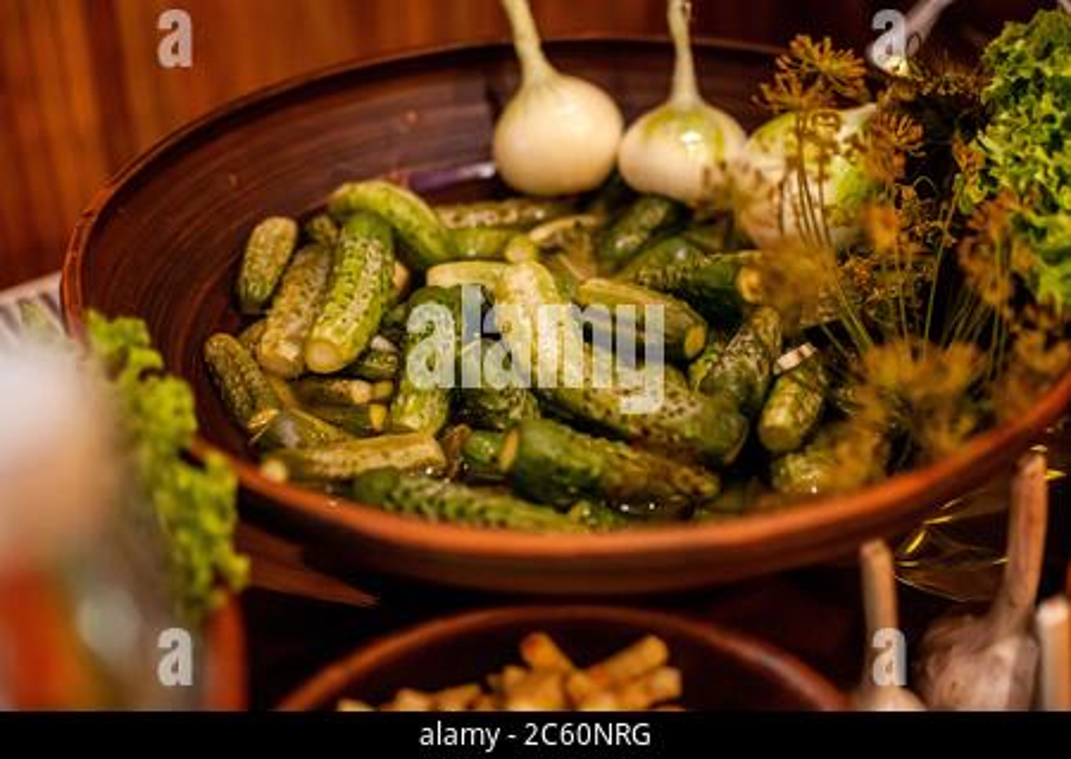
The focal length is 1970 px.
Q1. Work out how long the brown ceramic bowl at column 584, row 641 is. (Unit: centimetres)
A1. Approx. 21.2 centimetres.

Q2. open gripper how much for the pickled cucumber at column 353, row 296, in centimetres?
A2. Approx. 2.8 centimetres.

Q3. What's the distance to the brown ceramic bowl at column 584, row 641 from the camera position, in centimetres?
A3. Approx. 78.2 centimetres.

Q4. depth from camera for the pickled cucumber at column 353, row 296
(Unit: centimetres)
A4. Approx. 94.9 centimetres.

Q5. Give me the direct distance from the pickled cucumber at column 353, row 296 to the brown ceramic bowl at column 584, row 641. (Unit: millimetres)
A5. Approx. 245 millimetres.

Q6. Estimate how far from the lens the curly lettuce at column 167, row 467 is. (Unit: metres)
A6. Approx. 0.710 metres.

